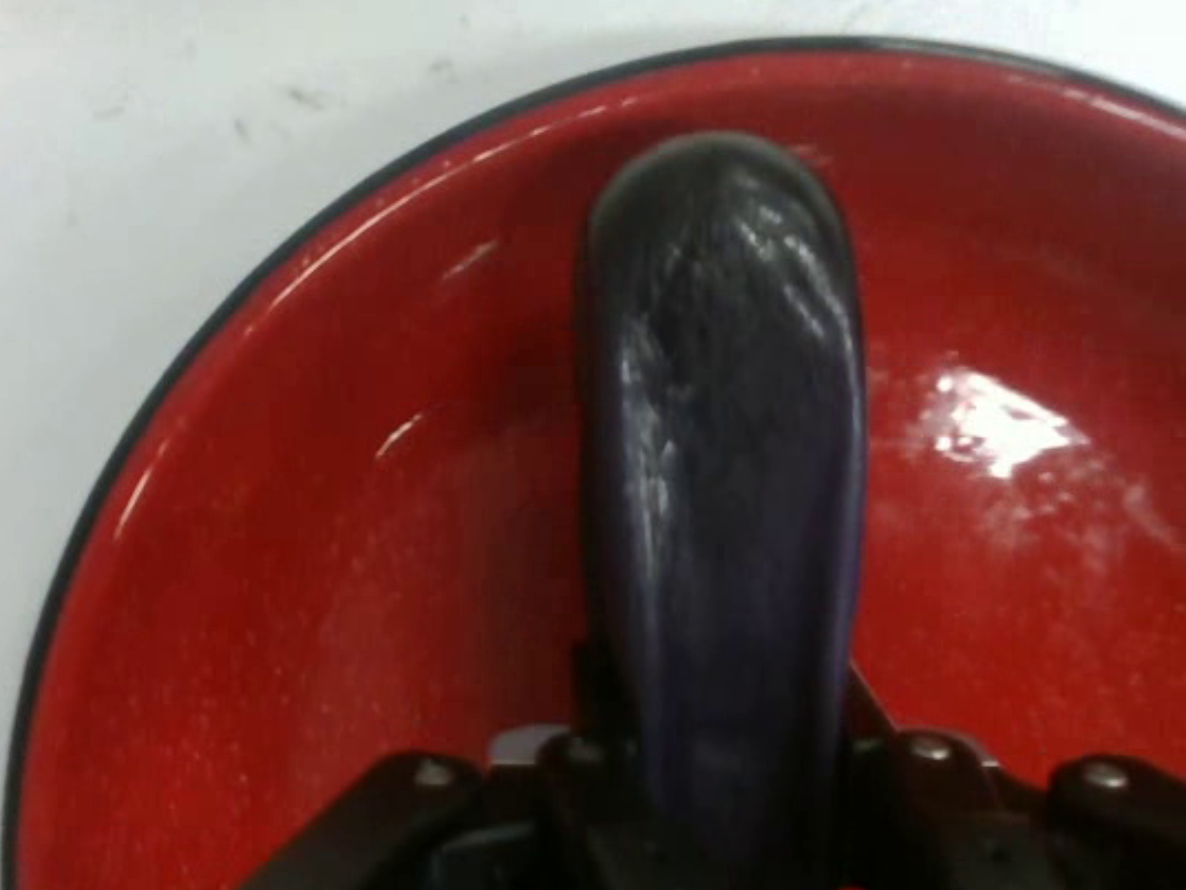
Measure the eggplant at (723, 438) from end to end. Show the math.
Actual size ≈ 9.0 cm
Opposite edges: (717, 133), (734, 881)
Size in pixels = sqrt((734 - 717)^2 + (881 - 133)^2) = 748 px
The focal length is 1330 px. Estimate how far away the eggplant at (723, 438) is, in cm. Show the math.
Depth = focal length * actual size / size in pixels = 1330 * 9.0 / 748 = 16.0 cm
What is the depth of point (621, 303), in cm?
15.6
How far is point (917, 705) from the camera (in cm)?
22.9
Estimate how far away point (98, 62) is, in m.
0.259
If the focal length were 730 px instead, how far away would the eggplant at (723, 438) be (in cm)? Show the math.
Depth = focal length * actual size / size in pixels = 730 * 9.0 / 748 = 8.8 cm
